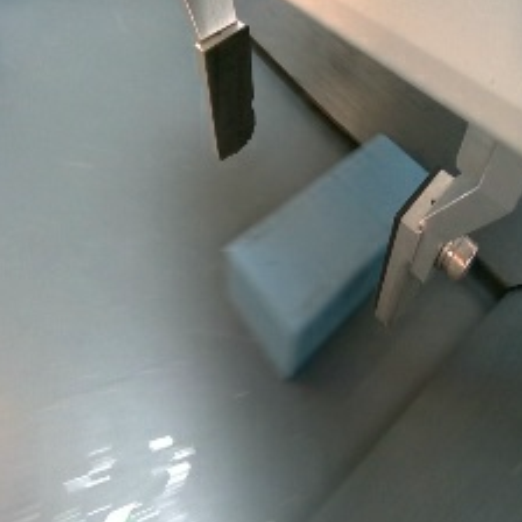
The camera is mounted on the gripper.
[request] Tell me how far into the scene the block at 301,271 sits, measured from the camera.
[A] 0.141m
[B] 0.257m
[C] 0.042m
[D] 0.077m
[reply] [A]
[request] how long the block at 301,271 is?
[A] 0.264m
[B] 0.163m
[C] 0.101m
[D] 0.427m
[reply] [C]
